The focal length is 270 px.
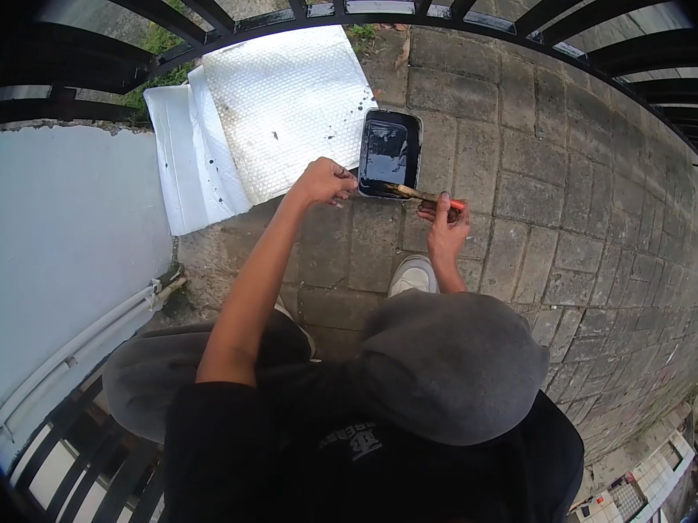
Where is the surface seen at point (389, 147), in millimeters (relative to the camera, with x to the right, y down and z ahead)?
(79, -233, 506)

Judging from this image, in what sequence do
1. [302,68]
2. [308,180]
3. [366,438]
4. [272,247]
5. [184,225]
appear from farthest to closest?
1. [184,225]
2. [302,68]
3. [308,180]
4. [272,247]
5. [366,438]

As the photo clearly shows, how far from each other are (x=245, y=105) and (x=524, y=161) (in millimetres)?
630

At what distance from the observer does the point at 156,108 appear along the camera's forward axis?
1.363ft

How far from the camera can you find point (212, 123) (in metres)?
0.47

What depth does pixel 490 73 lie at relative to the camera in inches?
17.07

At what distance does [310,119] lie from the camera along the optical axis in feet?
1.61

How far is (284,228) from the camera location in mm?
349

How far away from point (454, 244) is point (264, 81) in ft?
1.65

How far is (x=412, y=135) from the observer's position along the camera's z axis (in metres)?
0.50

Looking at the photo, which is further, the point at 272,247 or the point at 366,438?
the point at 272,247

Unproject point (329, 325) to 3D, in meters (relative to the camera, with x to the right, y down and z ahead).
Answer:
(-0.049, 0.158, 0.650)

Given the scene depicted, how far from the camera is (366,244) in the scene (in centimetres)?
57.8

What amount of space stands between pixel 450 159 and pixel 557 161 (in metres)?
0.30

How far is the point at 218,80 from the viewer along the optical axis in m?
0.43

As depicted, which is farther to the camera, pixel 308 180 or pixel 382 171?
pixel 382 171

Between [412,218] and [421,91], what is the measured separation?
0.28 m

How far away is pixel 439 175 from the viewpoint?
0.53 m

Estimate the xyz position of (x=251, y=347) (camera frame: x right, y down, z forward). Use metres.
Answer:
(-0.111, 0.097, 0.279)

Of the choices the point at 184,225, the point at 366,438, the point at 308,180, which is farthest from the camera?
the point at 184,225

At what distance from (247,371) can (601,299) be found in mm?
972

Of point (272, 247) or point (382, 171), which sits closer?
point (272, 247)

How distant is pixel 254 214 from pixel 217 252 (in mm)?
141
